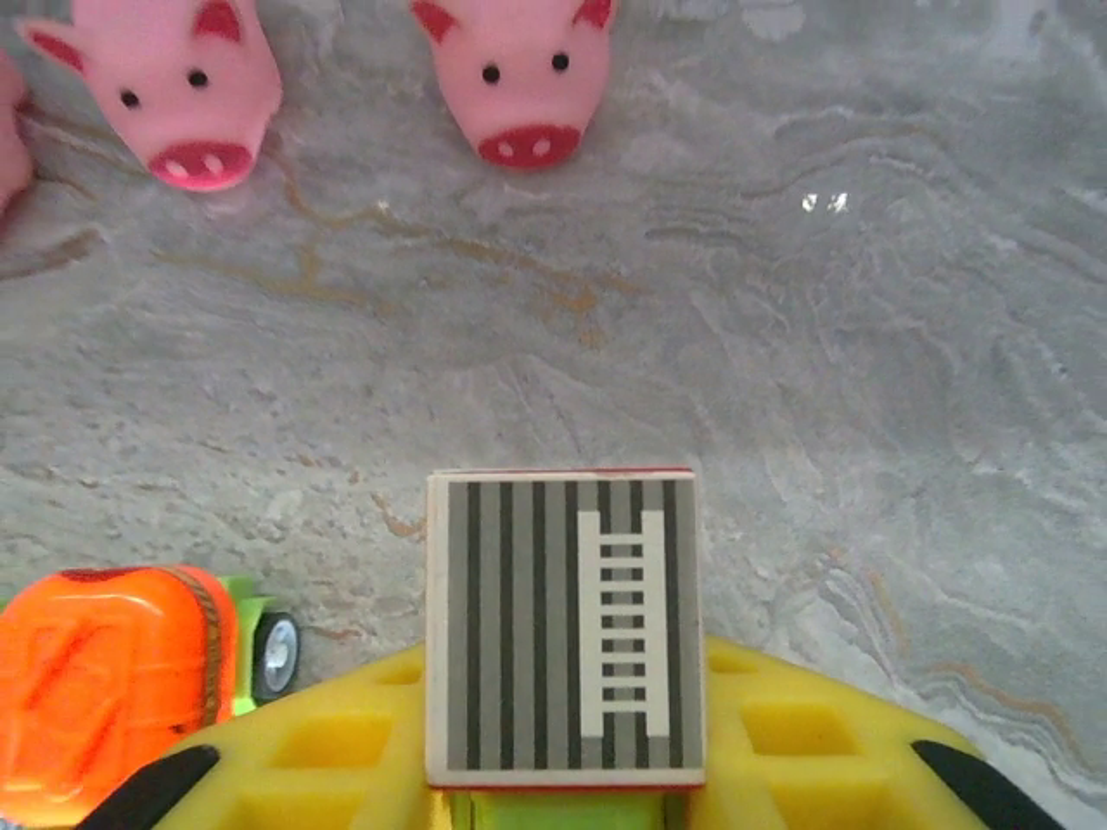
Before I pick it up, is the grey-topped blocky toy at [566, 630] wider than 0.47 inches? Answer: yes
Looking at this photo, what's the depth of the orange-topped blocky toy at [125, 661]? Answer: The orange-topped blocky toy at [125, 661] sits about 78 millimetres away.
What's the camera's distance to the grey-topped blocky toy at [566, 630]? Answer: Estimated at 63 millimetres.
